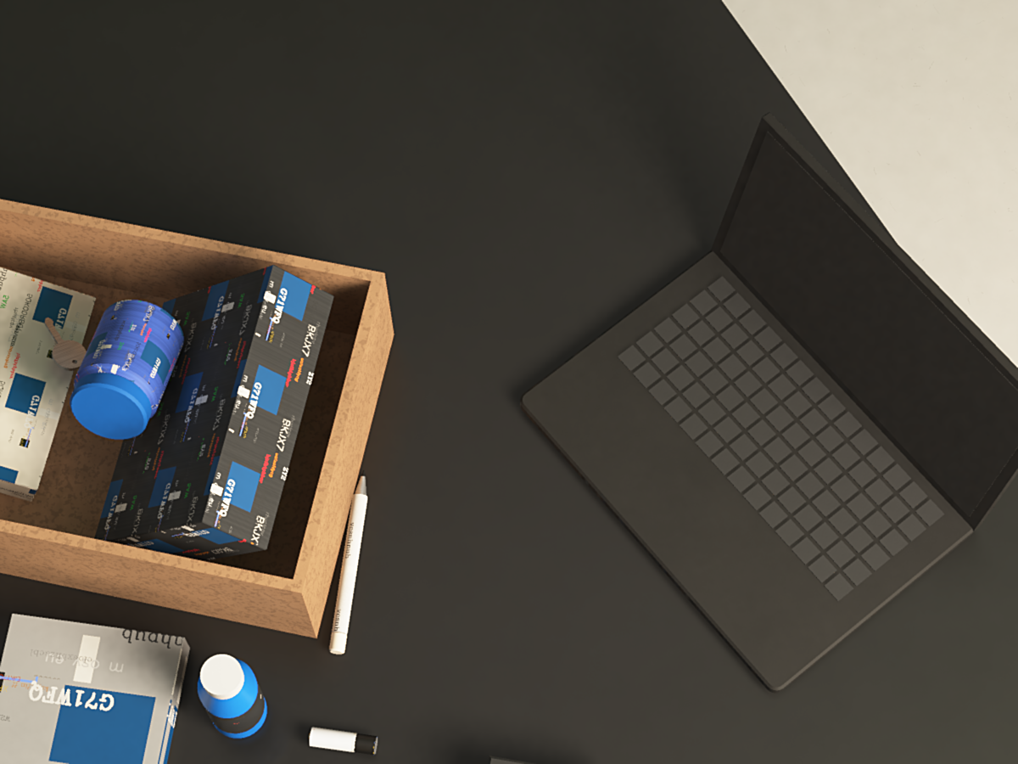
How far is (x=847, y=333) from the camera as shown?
6.110ft

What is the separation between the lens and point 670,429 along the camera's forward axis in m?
1.903

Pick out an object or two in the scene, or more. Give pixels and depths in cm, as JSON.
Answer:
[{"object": "box", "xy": [221, 421], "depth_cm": 176.4}, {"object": "jar", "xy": [125, 369], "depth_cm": 178.3}]

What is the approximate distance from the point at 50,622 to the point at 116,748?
11.3 cm

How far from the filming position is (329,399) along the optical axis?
192.7 cm

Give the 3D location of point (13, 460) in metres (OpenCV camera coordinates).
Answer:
(-0.384, 0.061, 1.866)

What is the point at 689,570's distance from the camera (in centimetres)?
186.0

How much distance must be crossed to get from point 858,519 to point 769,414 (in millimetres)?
109

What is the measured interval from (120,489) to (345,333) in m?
0.229

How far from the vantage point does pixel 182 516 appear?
5.746ft

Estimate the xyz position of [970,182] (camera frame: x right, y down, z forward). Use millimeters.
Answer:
(556, -240, 2904)

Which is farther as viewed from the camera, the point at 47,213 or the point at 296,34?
the point at 296,34

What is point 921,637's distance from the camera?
1850 millimetres

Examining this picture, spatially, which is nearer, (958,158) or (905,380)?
(905,380)

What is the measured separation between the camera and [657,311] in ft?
6.369

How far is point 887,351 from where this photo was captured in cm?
182.9

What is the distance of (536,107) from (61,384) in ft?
1.512

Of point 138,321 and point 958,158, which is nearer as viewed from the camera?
point 138,321
